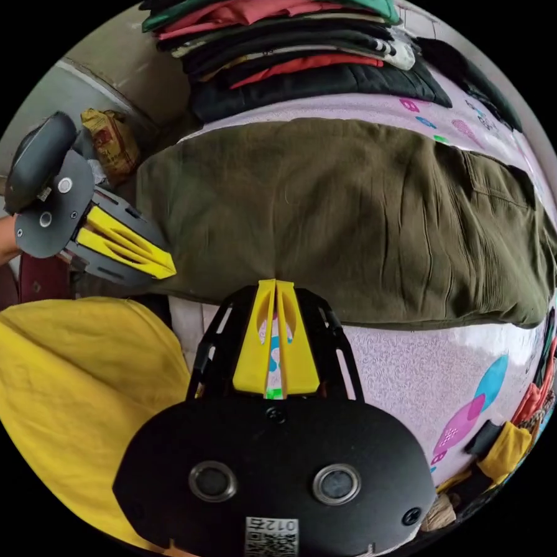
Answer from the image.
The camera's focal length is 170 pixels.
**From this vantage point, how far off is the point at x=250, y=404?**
Close to 4.6 cm.

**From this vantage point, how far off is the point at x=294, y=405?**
Close to 4.7 cm.

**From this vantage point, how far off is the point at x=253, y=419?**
Close to 4.2 cm.

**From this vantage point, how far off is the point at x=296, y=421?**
Close to 4.2 cm.

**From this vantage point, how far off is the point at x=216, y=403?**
Close to 4.5 cm.

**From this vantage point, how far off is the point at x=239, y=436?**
Close to 3.7 cm.

